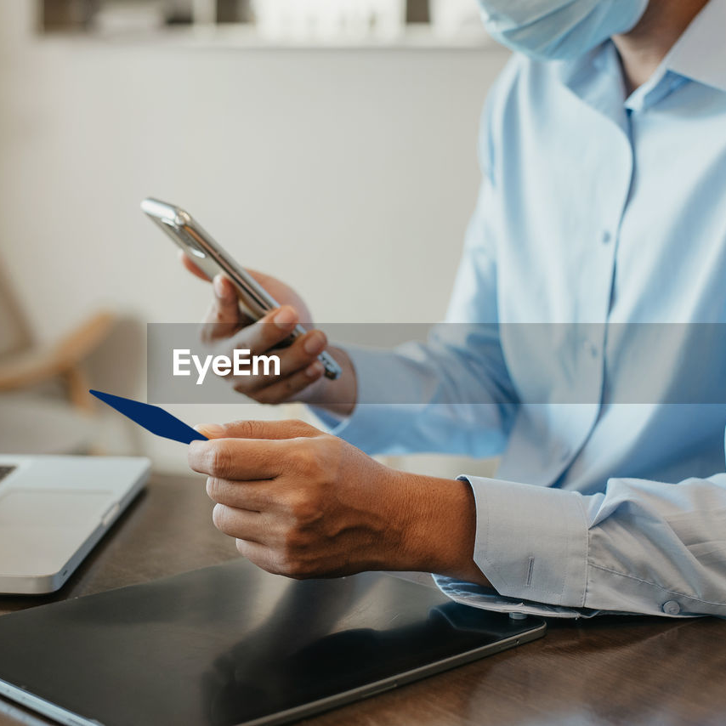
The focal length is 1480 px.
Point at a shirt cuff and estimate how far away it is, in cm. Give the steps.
Position in the image: (531, 541)
Edge pixels: (479, 477), (583, 606)
Apparent size = √((583 − 479)² + (606 − 477)²) = 166 px
True size ≈ 9.1 cm
Depth = focal length × true size ÷ apparent size = 1480 × 9.1 ÷ 166 = 81.1 cm
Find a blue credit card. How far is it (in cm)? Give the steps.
Position in the image: (151, 418)
Edge pixels: (91, 392), (207, 439)
Apparent size = √((207 − 91)² + (439 − 392)²) = 125 px
True size ≈ 6.4 cm
Depth = focal length × true size ÷ apparent size = 1480 × 6.4 ÷ 125 = 75.8 cm
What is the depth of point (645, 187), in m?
1.05
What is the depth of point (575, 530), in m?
0.82
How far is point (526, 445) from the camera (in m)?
1.14
